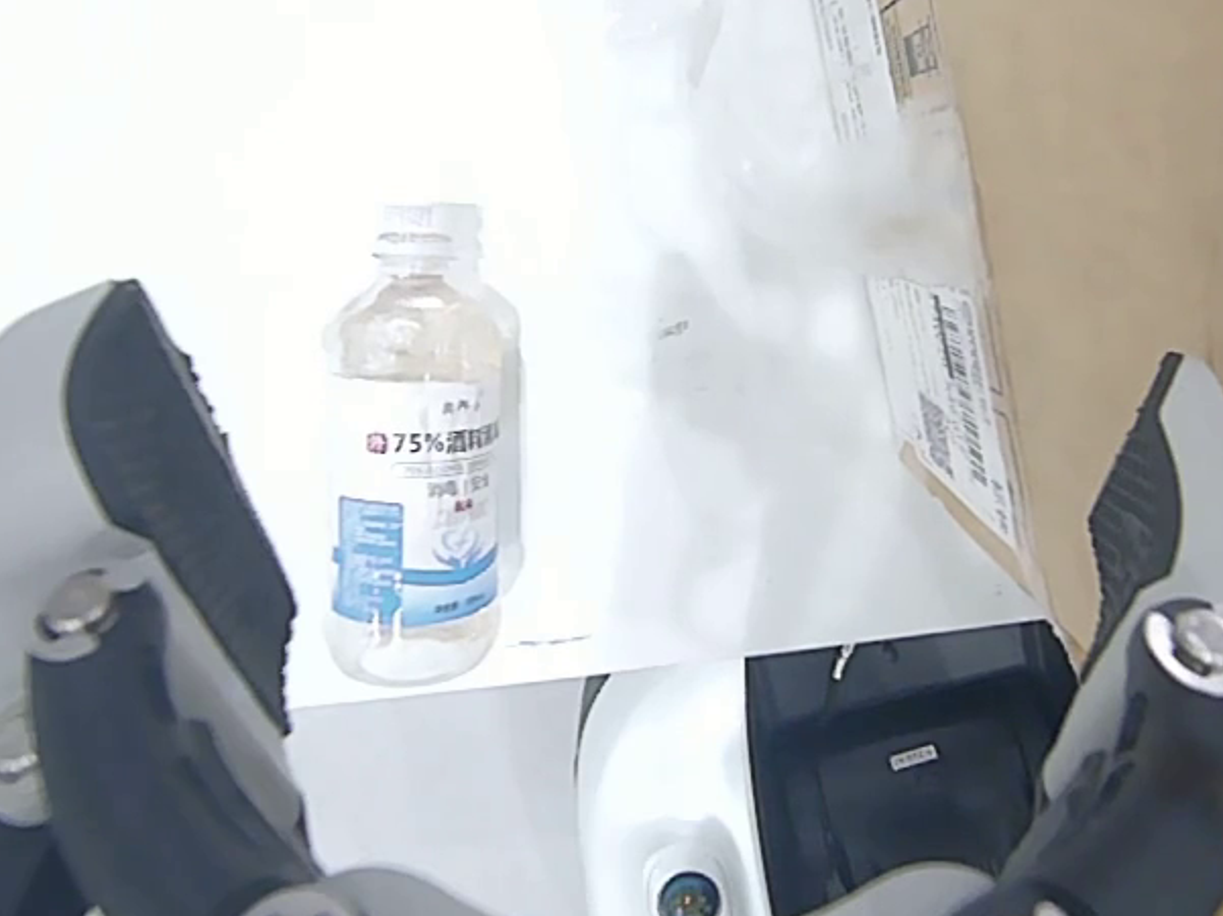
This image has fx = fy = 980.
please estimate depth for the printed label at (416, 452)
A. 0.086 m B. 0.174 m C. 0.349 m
C
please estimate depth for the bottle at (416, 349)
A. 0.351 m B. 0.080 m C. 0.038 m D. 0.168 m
A
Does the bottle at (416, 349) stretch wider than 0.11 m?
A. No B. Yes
A
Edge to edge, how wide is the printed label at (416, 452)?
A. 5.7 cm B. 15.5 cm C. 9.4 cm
A
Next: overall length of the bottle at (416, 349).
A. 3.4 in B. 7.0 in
B
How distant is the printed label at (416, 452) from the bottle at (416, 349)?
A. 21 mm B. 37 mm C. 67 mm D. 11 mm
B
